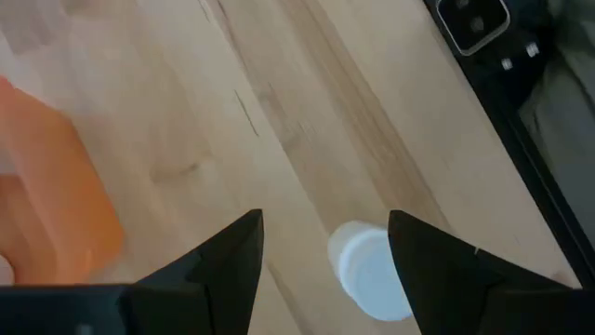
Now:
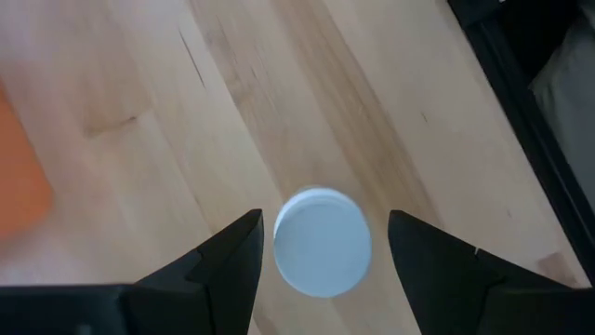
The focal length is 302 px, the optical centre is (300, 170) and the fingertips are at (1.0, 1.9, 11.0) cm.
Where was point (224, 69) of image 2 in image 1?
[274, 122]
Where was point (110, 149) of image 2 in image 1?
[175, 194]
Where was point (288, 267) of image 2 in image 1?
[358, 295]
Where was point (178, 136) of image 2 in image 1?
[235, 180]
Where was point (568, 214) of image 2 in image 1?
[569, 244]
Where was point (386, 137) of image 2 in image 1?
[415, 180]
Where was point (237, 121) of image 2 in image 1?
[286, 166]
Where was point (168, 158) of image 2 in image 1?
[227, 201]
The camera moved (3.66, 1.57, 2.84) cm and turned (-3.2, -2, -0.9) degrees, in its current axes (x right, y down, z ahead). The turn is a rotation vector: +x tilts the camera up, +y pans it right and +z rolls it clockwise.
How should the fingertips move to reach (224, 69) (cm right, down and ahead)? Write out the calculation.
Same point in image 1: (274, 122)
Lens distortion: small
With the camera's turn undone = (274, 122) rotated by (3.2, 2, 0.9) degrees = (285, 104)
Disparity in x = 285 - 224 = 61 px
Pixels from centre = 285 - 300 = -15 px
Depth = (focal length * move right - pixels from centre * move ahead) / disparity = (302 * 3.66 - (-15) * 2.84) / 61 = (1105.32 - (-42.6)) / 61 = 1147.92 / 61 = 18.8 cm
Right of the camera = (x - centre x) * depth / focal length = (224 - 300) * 18.8 / 302 = -4.7 cm
Down from the camera = (y - centre y) * depth / focal length = (69 - 170) * 18.8 / 302 = -6.3 cm
From the fingertips = (right, down, depth) - fingertips = (-4.7, -6.3, 18.8) - (1.0, 1.9, 11.0) = (-5.7, -8.2, 7.8) cm
Would closing now pinch that exact spot? no
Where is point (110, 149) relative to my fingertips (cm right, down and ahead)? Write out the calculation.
Same point in image 1: (175, 194)
Lens distortion: small
With the camera's turn undone = (175, 194) rotated by (3.2, 2, 0.9) degrees = (187, 175)
Disparity in x = 187 - 110 = 77 px
Pixels from centre = 187 - 300 = -113 px
Depth = (focal length * move right - pixels from centre * move ahead) / disparity = (302 * 3.66 - (-113) * 2.84) / 77 = (1105.32 - (-320.92)) / 77 = 1426.24 / 77 = 18.5 cm
Right of the camera = (x - centre x) * depth / focal length = (110 - 300) * 18.5 / 302 = -11.6 cm
Down from the camera = (y - centre y) * depth / focal length = (149 - 170) * 18.5 / 302 = -1.3 cm
From the fingertips = (right, down, depth) - fingertips = (-11.6, -1.3, 18.5) - (1.0, 1.9, 11.0) = (-12.6, -3.2, 7.5) cm
Would closing now pinch that exact spot? no
